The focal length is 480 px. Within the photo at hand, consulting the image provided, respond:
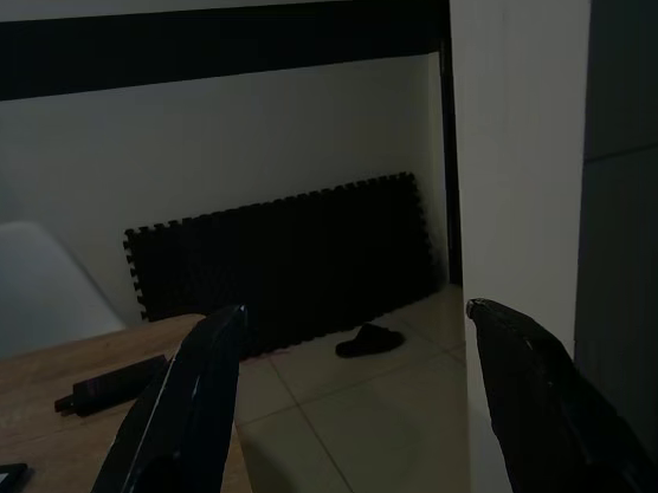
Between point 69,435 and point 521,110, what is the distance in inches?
18.57

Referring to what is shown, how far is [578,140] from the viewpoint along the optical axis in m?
0.40

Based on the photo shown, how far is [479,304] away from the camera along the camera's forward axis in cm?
10.8

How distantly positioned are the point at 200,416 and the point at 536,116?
431 mm

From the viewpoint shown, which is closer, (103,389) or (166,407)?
(166,407)

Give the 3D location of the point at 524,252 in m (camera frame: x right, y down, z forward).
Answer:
(0.195, 0.006, 0.478)

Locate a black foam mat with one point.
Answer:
[291, 258]

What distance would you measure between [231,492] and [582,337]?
34.3 centimetres

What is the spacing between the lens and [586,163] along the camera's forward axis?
39.2 cm

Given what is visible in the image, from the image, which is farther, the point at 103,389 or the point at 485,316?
the point at 103,389

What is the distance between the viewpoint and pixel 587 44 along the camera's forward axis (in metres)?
0.36

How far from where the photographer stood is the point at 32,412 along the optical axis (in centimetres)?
39.8

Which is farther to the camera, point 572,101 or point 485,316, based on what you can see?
point 572,101

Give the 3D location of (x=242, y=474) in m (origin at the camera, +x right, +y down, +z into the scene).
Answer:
(-0.056, 0.147, 0.303)

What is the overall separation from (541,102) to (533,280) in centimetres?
17.3

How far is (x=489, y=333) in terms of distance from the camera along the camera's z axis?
10.1 cm

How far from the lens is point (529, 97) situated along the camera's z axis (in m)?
0.43

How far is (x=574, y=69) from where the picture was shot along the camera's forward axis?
380 mm
